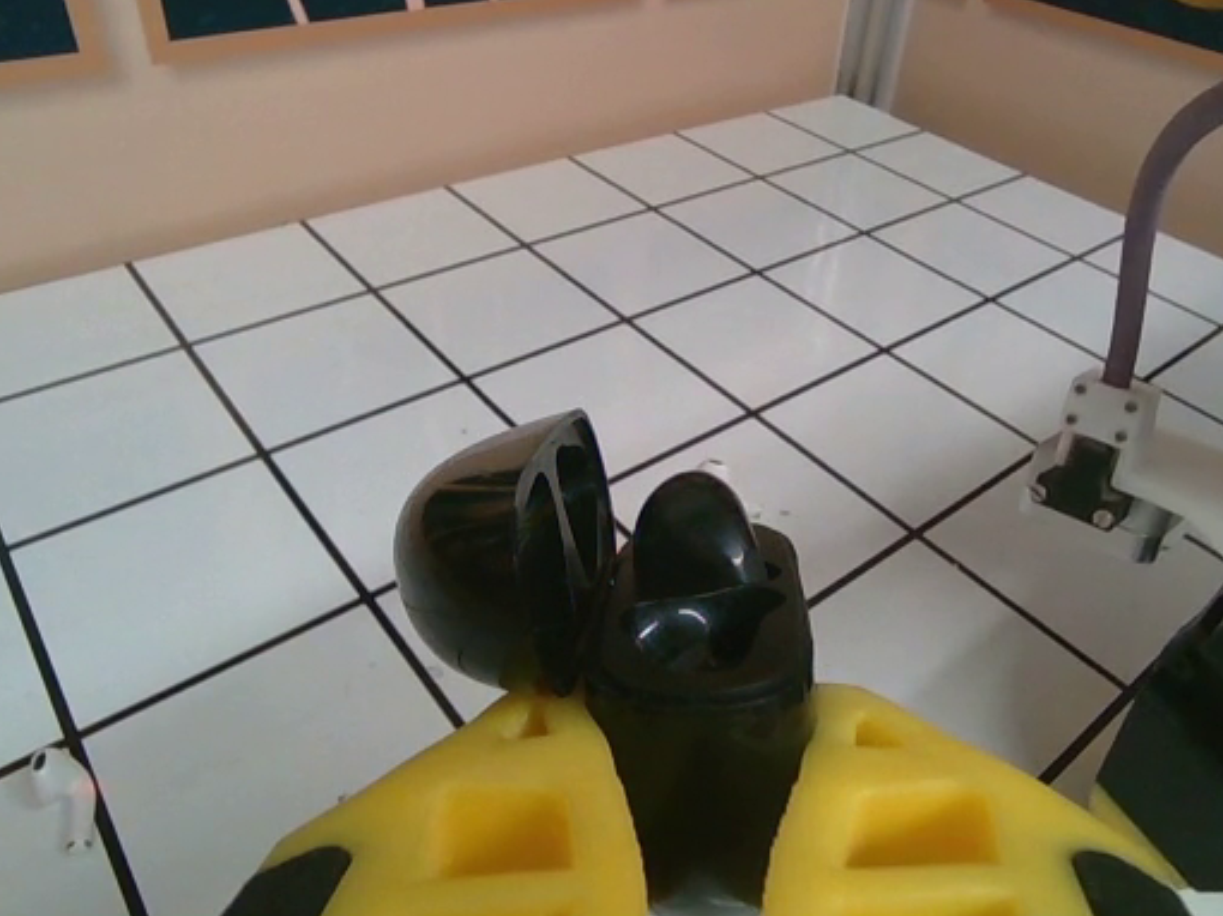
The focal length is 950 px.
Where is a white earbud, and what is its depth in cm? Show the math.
Position in the image: (63, 780)
Edges: (43, 749), (92, 840)
Size in pixels = sqrt((92 - 43)^2 + (840 - 749)^2) = 103 px
Actual size ≈ 3.1 cm
Distance from the camera = focal length * actual size / size in pixels = 950 * 3.1 / 103 = 28.6 cm
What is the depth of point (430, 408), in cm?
44.5
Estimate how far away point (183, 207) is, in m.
0.54
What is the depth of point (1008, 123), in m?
0.79
